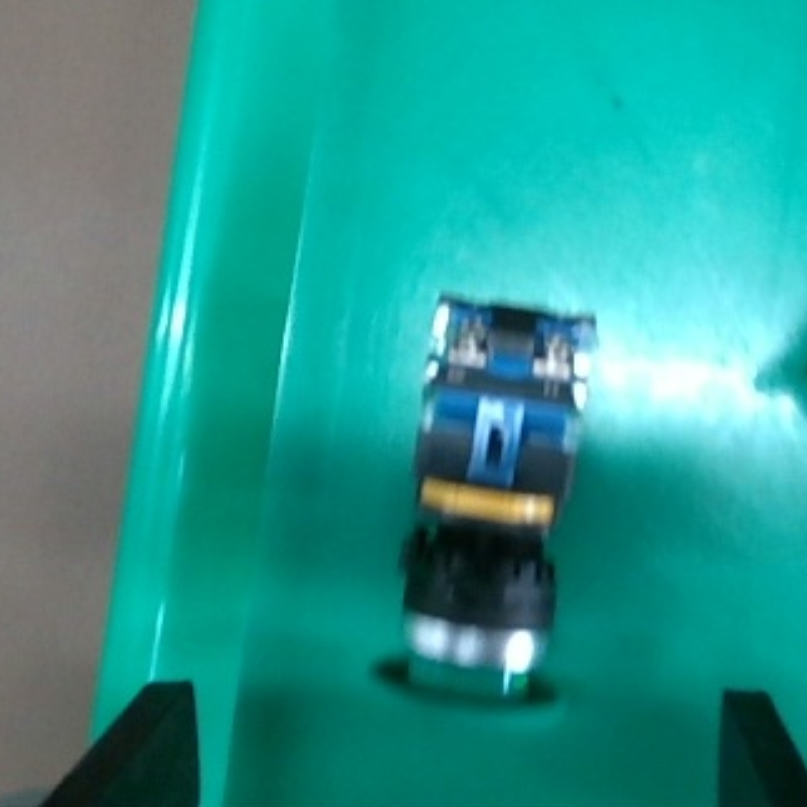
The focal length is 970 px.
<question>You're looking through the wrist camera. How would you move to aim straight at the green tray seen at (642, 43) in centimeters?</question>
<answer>3.6 cm to the right; 12.4 cm up.</answer>
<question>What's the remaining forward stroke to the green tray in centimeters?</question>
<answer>6.3 cm.</answer>
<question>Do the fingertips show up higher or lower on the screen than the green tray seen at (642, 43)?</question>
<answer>Lower.</answer>
